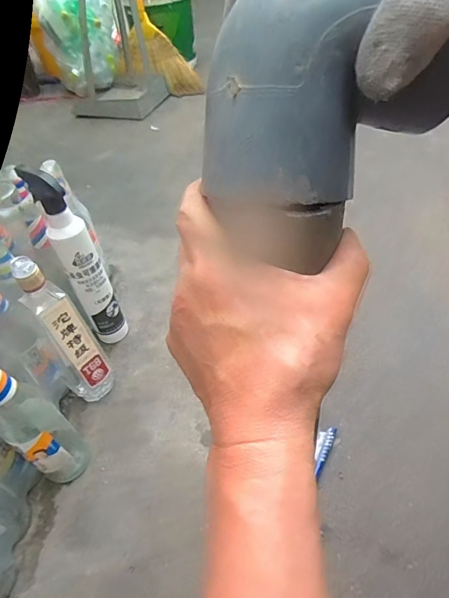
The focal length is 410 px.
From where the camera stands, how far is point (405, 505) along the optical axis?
53.5cm

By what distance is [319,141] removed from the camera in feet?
0.575

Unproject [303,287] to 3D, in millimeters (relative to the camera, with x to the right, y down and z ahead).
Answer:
(39, -6, 199)

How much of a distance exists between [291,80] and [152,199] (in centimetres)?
100.7

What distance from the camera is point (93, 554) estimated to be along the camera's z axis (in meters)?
0.529

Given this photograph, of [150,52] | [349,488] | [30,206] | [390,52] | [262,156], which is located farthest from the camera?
[150,52]

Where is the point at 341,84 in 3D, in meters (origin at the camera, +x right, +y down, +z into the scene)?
(0.048, -0.089, 0.168)

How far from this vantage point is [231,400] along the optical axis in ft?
0.612

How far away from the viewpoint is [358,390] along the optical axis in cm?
65.3

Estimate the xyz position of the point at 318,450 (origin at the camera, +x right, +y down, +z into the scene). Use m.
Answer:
(0.137, 0.220, 0.591)

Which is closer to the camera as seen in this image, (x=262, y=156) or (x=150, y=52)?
(x=262, y=156)

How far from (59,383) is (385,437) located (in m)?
0.516

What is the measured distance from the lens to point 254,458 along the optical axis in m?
0.173

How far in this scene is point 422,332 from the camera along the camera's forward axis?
72.4 cm

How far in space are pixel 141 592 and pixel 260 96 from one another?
1.837ft

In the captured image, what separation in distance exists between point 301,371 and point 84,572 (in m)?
0.503

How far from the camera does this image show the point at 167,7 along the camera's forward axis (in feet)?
5.397

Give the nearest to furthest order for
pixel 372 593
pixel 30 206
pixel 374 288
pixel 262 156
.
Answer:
pixel 262 156
pixel 372 593
pixel 30 206
pixel 374 288

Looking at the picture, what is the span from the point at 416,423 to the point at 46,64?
215.2cm

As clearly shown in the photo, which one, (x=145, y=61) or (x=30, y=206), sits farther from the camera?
(x=145, y=61)

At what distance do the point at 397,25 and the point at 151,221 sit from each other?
940 millimetres

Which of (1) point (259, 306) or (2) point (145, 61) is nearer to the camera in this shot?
(1) point (259, 306)

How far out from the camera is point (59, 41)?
1.592m
